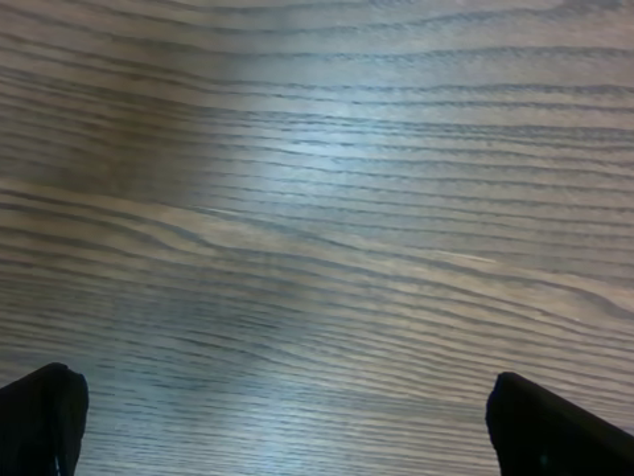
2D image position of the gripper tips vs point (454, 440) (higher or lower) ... higher
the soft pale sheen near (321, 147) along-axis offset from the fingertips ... 10.4 cm
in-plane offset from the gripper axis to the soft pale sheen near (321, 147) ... right 1.6 cm; up 2.8 cm
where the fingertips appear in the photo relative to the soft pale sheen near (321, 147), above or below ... below
